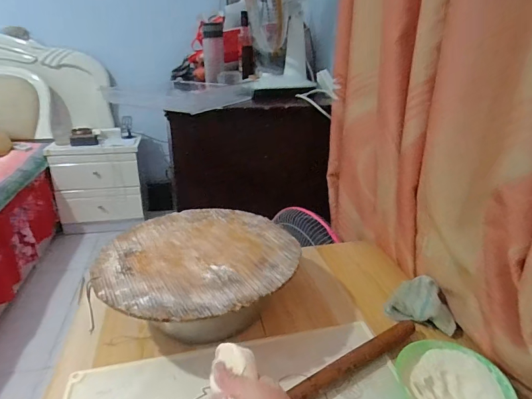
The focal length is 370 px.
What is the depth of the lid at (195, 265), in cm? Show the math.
Edges: (90, 280), (300, 245)
Actual span ≈ 39.5 cm
Span in the image = sqrt((300 - 90)^2 + (280 - 245)^2) = 213 px
Depth = focal length * actual span / span in the image = 370 * 39.5 / 213 = 68.6 cm
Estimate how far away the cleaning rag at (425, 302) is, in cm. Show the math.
Edges: (384, 304), (457, 326)
Actual span ≈ 14.7 cm
Span in the image = sqrt((457 - 384)^2 + (326 - 304)^2) = 76 px
Depth = focal length * actual span / span in the image = 370 * 14.7 / 76 = 71.6 cm
